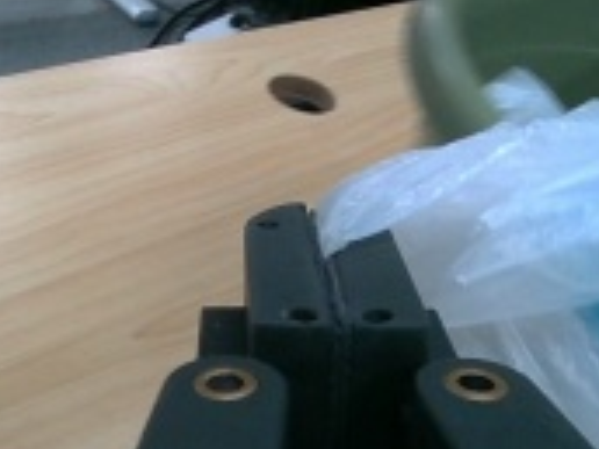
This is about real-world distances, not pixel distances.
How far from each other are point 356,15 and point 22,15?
4.323ft

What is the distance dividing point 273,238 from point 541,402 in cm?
4.6

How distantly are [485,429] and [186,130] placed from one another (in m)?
0.411

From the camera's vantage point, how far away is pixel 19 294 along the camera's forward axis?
0.330 metres

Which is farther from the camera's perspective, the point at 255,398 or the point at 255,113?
the point at 255,113

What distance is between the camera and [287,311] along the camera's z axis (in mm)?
88

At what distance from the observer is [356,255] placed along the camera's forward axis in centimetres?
10.4

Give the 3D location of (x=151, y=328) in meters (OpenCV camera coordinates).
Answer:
(-0.067, 0.047, 0.335)

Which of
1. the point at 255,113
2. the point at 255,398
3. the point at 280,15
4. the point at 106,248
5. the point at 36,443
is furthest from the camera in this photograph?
the point at 280,15

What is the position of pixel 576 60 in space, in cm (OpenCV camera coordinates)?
(8.9, -5.2, 25.5)

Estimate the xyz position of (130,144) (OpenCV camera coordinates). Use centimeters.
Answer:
(-9.7, -4.5, 43.7)

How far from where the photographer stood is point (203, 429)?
6.8 centimetres

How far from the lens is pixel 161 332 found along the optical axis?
0.335 m

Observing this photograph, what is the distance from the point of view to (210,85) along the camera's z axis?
512mm

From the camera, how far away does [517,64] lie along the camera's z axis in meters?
0.239

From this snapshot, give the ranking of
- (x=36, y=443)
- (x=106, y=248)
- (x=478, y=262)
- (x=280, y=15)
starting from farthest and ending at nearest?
1. (x=280, y=15)
2. (x=106, y=248)
3. (x=36, y=443)
4. (x=478, y=262)

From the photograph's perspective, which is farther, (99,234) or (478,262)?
(99,234)

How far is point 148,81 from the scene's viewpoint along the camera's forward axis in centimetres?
49.5

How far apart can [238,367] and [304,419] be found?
0.012 metres

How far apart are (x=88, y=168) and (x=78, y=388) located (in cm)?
14.8

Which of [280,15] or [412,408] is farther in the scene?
[280,15]

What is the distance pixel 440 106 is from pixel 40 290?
0.815ft

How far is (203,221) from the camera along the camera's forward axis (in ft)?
1.319
